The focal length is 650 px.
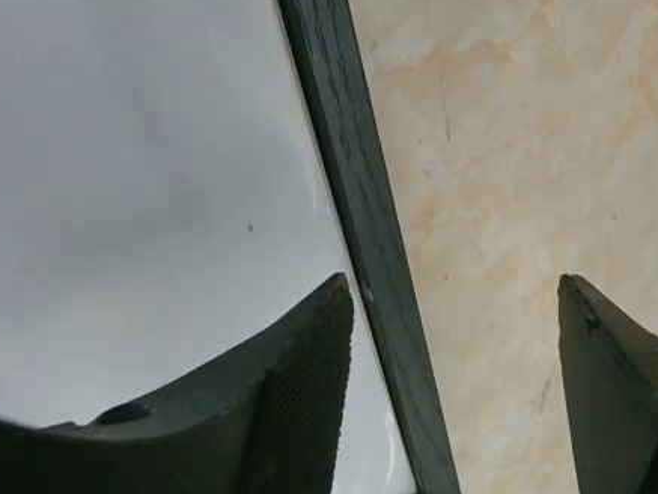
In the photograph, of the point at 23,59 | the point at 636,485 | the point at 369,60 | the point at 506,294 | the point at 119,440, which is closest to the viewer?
the point at 119,440

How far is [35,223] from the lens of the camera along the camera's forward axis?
16.6 centimetres

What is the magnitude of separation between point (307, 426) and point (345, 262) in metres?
0.10

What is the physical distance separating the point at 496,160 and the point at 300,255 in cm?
7.9

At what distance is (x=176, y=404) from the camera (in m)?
0.08

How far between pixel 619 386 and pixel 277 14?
13.0 centimetres

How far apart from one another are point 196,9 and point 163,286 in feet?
0.24

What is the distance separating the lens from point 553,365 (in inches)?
11.20

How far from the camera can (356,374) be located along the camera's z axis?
228mm

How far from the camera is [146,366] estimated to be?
19.2 centimetres

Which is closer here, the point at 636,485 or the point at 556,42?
the point at 636,485

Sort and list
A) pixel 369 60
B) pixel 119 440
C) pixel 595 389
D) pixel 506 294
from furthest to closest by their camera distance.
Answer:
pixel 506 294 → pixel 369 60 → pixel 595 389 → pixel 119 440

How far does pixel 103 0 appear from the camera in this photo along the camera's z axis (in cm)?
15.5

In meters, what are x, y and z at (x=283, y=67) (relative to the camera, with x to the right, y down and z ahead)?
(-0.012, -0.049, 0.179)

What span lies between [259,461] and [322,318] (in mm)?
37

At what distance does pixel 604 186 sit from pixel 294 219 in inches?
5.59

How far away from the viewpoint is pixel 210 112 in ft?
0.57

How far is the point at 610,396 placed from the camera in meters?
0.09

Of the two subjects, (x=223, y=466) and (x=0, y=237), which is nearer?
(x=223, y=466)

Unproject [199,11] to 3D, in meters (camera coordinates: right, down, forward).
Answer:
(-0.031, -0.058, 0.165)

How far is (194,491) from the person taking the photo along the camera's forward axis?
2.61 inches

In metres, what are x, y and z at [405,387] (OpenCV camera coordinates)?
(0.028, 0.051, 0.237)

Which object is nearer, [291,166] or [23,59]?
[23,59]
